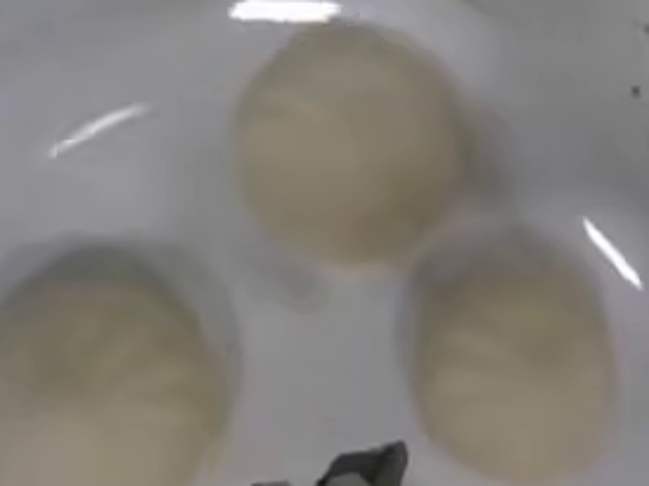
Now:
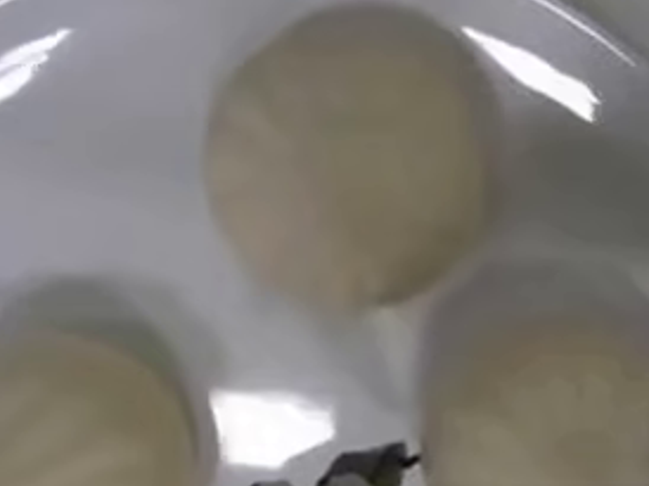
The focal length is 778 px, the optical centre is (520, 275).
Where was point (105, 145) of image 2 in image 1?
[138, 128]
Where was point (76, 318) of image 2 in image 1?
[105, 278]
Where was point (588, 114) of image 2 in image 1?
[527, 116]
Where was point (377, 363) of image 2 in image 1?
[366, 315]
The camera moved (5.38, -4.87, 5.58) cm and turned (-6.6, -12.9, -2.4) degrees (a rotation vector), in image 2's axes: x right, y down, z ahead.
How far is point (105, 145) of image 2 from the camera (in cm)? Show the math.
In image 1: (138, 128)
Lens distortion: small
Without the rotation = (138, 128) rotated by (6.6, 12.9, 2.4) degrees = (337, 36)
Parallax in x = 337 - 105 = 232 px
Pixels from centre = 337 - 520 = -183 px
Depth = (focal length * move right - pixels from centre * move ahead) / parallax = (778 * 5.38 - (-183) * 5.58) / 232 = (4185.64 - (-1021.14)) / 232 = 5206.78 / 232 = 22.4 cm
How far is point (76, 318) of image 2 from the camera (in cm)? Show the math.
In image 1: (105, 278)
Lens distortion: small
Without the rotation = (105, 278) rotated by (6.6, 12.9, 2.4) degrees = (309, 179)
Parallax in x = 309 - 76 = 233 px
Pixels from centre = 309 - 520 = -211 px
Depth = (focal length * move right - pixels from centre * move ahead) / parallax = (778 * 5.38 - (-211) * 5.58) / 233 = (4185.64 - (-1177.38)) / 233 = 5363.02 / 233 = 23.0 cm
